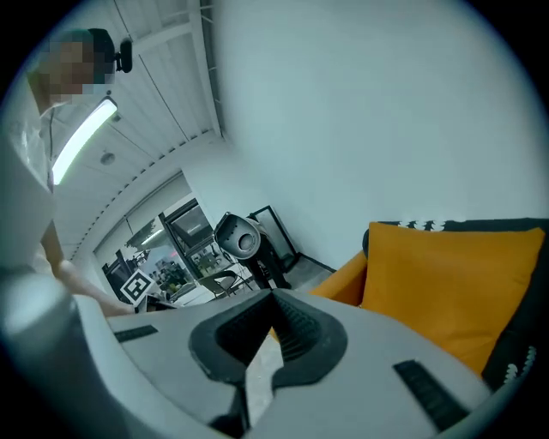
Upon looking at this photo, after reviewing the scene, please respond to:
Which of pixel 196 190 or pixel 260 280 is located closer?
pixel 260 280

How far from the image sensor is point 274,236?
200.4cm

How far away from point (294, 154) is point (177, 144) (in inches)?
92.53

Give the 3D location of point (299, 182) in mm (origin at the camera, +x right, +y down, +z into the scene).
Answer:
(191, -306, 964)

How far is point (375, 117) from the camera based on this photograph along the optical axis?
0.301 m

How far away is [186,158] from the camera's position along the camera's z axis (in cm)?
194.2

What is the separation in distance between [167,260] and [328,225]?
293.8cm

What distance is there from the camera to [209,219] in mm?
2038

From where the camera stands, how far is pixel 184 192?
2107 mm

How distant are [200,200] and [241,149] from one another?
106.9 cm

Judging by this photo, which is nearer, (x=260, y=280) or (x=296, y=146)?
(x=296, y=146)

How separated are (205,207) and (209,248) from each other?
78.2 centimetres

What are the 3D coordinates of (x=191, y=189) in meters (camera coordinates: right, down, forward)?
(-1.424, -0.550, 1.974)

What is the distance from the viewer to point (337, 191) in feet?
2.230

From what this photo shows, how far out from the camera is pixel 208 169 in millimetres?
2026

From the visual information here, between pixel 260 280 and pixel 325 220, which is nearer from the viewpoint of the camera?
pixel 325 220

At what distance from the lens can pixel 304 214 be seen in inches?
46.84

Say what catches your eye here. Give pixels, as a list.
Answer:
- cushion (454,275)
